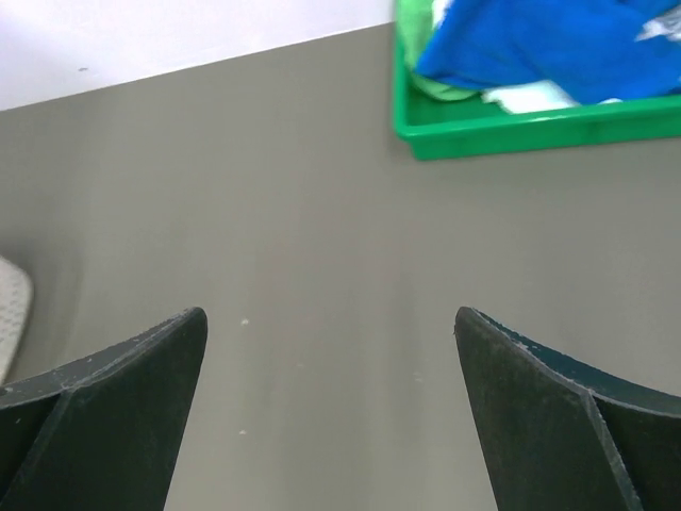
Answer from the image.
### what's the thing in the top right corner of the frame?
It's a plastic bin or tray with some crumpled cloths in it.

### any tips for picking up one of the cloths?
Pinch a raised fold from above and lift slowly, so you don't snag the bin's rim or drag other cloths along.

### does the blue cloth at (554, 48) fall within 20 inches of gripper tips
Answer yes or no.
yes

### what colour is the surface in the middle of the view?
It's a brownish grey.

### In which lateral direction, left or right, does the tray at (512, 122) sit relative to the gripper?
right

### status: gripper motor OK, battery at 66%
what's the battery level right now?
The battery is at 66%.

